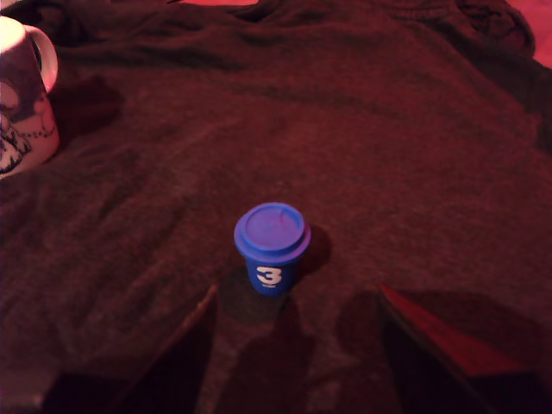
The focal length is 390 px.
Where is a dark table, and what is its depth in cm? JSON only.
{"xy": [362, 129], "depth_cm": 31.1}
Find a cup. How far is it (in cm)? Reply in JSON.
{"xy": [21, 95], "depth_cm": 24.2}
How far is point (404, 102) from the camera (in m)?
0.334
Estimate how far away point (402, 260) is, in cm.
22.2
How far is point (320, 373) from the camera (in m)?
0.175
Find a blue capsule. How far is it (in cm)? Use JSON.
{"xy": [272, 247], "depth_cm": 17.1}
